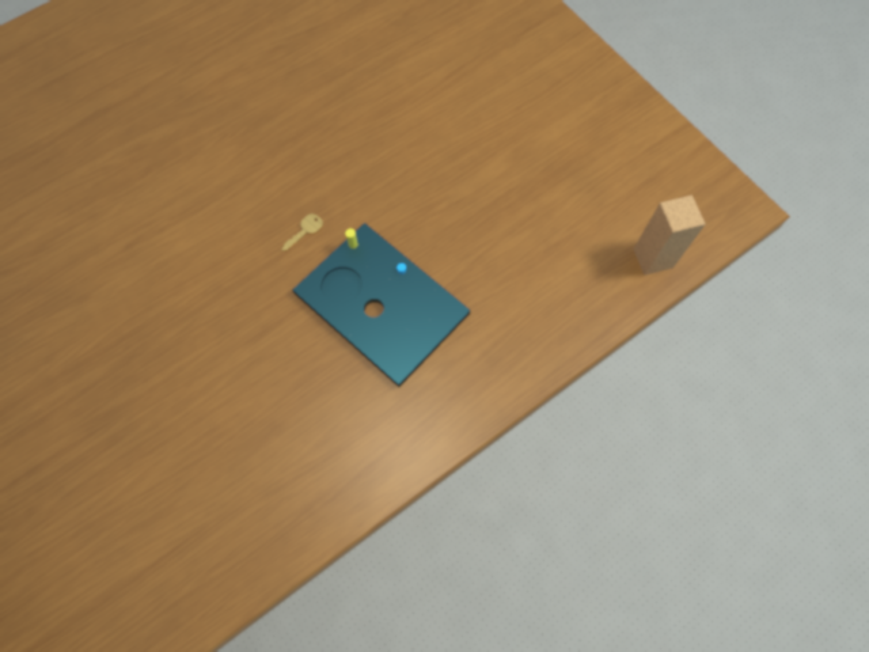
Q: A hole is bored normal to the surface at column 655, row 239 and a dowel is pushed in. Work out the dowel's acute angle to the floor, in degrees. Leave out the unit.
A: 0
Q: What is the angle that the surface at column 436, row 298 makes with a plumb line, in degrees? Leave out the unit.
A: 90
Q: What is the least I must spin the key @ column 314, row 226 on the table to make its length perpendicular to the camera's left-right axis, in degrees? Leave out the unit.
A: 43
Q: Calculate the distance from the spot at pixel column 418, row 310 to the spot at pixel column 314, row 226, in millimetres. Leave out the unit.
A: 145
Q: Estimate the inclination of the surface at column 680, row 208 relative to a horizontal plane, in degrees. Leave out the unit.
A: 0
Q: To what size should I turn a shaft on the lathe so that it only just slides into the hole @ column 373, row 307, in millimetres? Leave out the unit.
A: 20
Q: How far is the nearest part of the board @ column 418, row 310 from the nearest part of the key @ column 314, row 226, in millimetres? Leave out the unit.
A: 32
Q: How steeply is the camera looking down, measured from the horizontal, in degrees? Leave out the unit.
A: 69
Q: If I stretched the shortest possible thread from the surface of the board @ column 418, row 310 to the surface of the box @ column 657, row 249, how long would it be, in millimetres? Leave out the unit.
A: 179
